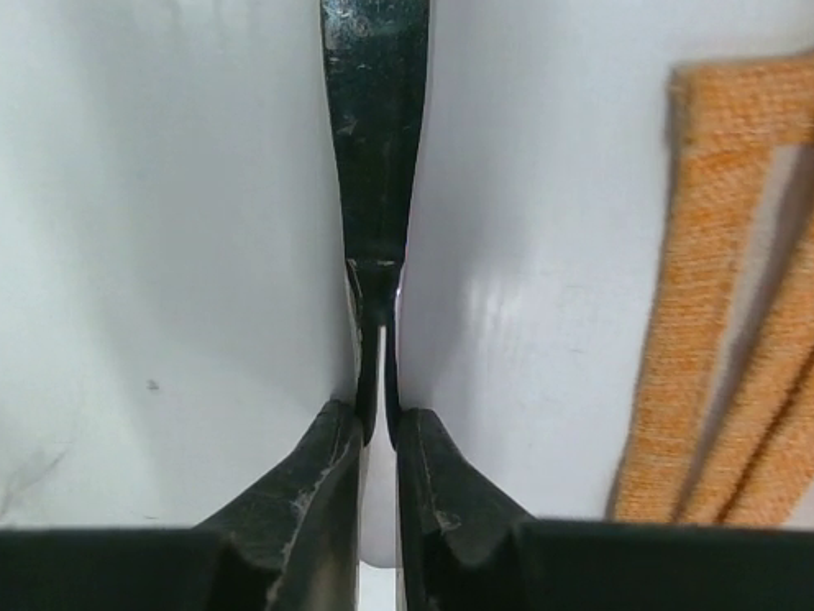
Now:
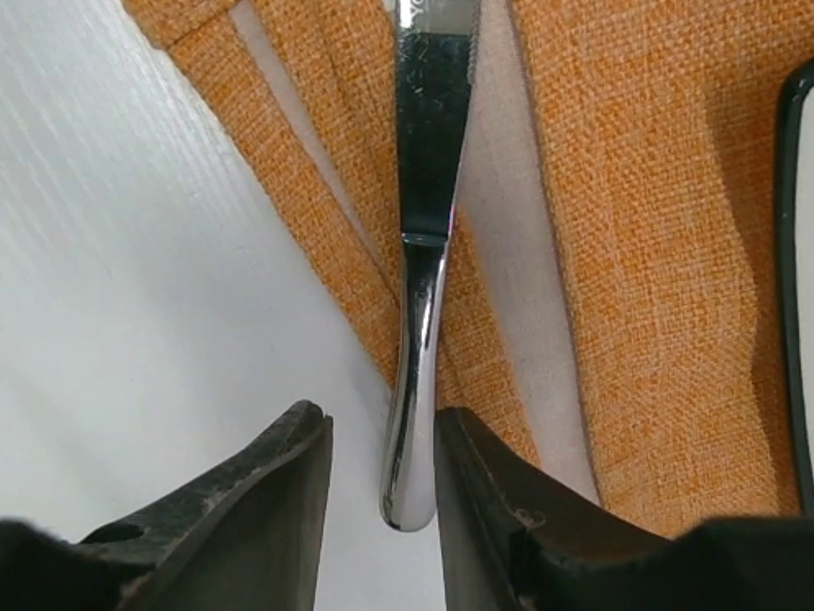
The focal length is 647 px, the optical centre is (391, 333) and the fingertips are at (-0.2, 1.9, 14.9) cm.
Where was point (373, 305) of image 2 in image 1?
[665, 455]
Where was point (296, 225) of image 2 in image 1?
[656, 360]
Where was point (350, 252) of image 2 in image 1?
[685, 409]
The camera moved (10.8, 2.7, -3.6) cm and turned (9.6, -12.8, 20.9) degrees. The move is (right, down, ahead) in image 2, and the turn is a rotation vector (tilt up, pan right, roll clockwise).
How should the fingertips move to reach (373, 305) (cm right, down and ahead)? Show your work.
Match in image 1: (665, 455)
Lens distortion: small
Without the rotation = (665, 455) rotated by (-9.6, 12.8, -20.9) degrees = (922, 439)
Parallax in x = 922 − 373 = 549 px
Pixels from centre = 922 − 391 = 531 px
Depth = (focal length × move right − pixels from centre × move ahead) / parallax = (647 × 10.8 − 531 × (-3.6)) / 549 = (6987.6 − (-1911.6)) / 549 = 8899.2 / 549 = 16.2 cm
Right of the camera = (x − centre x) × depth / focal length = (373 − 391) × 16.2 / 647 = -0.5 cm
Down from the camera = (y − centre y) × depth / focal length = (305 − 333) × 16.2 / 647 = -0.7 cm
Offset = (right, down, depth) − fingertips = (-0.5, -0.7, 16.2) − (-0.2, 1.9, 14.9) = (-0.3, -2.6, 1.3) cm
Between the fingers? no
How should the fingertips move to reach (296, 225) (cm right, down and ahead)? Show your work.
Match in image 1: (656, 360)
Lens distortion: small
Without the rotation = (656, 360) rotated by (-9.6, 12.8, -20.9) degrees = (857, 339)
Parallax in x = 857 − 296 = 561 px
Pixels from centre = 857 − 391 = 466 px
Depth = (focal length × move right − pixels from centre × move ahead) / parallax = (647 × 10.8 − 466 × (-3.6)) / 561 = (6987.6 − (-1677.6)) / 561 = 8665.2 / 561 = 15.4 cm
Right of the camera = (x − centre x) × depth / focal length = (296 − 391) × 15.4 / 647 = -2.3 cm
Down from the camera = (y − centre y) × depth / focal length = (225 − 333) × 15.4 / 647 = -2.6 cm
Offset = (right, down, depth) − fingertips = (-2.3, -2.6, 15.4) − (-0.2, 1.9, 14.9) = (-2.1, -4.5, 0.5) cm
Between the fingers? no
